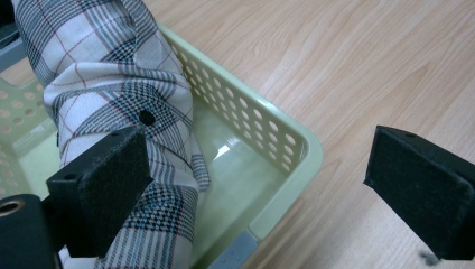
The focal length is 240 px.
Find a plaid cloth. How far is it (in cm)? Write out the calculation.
Location: (111, 84)
Endpoints: (58, 147), (191, 105)
Apparent size = √((191 − 58)² + (147 − 105)²) = 139 px
True size ≈ 9.9 cm
Depth = focal length × true size ÷ apparent size = 240 × 9.9 ÷ 139 = 17.1 cm
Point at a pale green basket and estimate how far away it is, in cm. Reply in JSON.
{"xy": [290, 139], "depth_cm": 16.2}
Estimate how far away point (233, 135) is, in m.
0.245
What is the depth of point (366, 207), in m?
0.199
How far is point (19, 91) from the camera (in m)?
0.258
